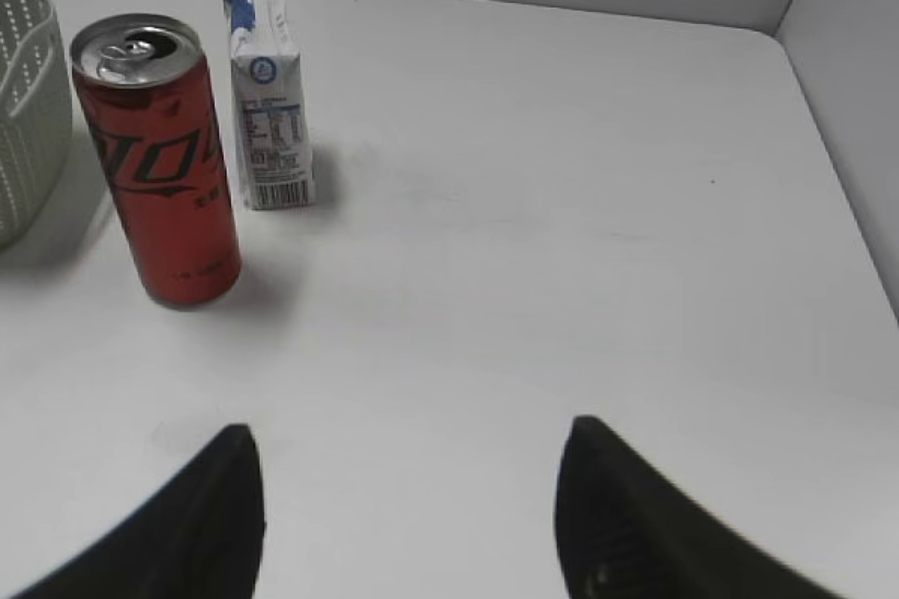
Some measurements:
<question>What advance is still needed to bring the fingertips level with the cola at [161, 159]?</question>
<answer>I'd say 0.227 metres.</answer>
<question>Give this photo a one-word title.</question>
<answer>Tabletop</answer>
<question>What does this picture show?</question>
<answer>A red drink can, a small drink carton and part of a woven-look basket stand on a white surface, with two dark gripper fingers at the bottom of the view.</answer>
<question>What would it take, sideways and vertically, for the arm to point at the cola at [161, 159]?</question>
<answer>About 0.106 metres to the left and 0.007 metres up.</answer>
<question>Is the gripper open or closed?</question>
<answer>The gripper is open.</answer>
